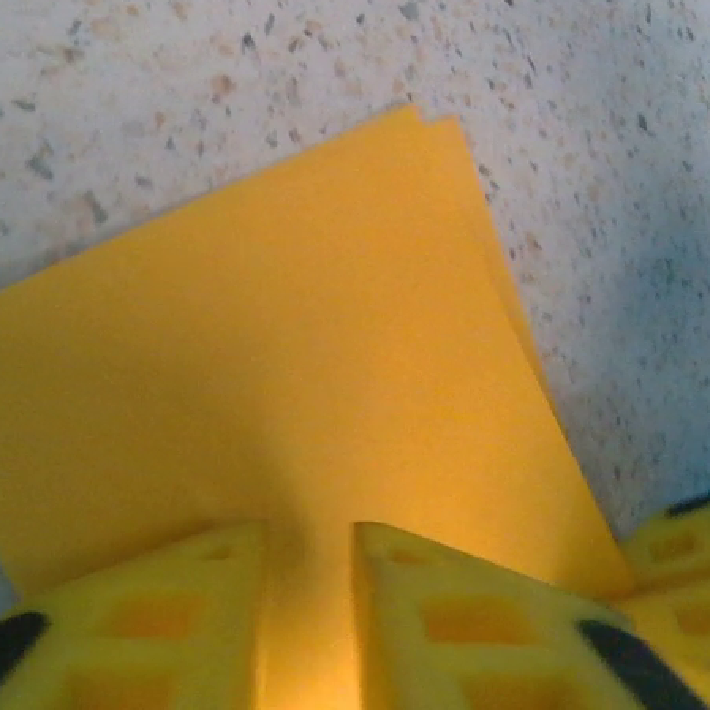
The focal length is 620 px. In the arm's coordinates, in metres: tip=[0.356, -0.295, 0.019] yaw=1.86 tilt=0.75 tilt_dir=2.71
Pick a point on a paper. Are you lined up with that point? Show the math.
Paper: at (255, 348)
Going straight down, the gripper lands at: (291, 546)
Error right in the picture: about -0.007 m
Error up in the picture: about 0.031 m
Picture right, in the arm's axes = (cos(yaw), sin(yaw)) = (cos(1.86), sin(1.86)) = (-0.285, 0.958)
Picture up, in the arm's axes = (-sin(yaw), cos(yaw)) = (-0.958, -0.285)
Move = error right * picture right + error up * picture up = -0.007 * (-0.285, 0.958) + 0.031 * (-0.958, -0.285) = (-0.028, -0.016) m
Goal = tip + move = (0.356, -0.295) + (-0.028, -0.016) = (0.328, -0.311) m
Distance to move = sqrt((-0.028)^2 + (-0.016)^2) = 0.032 m
Lined up (within 0.02 m)? 0.032 >= 0.02, so no
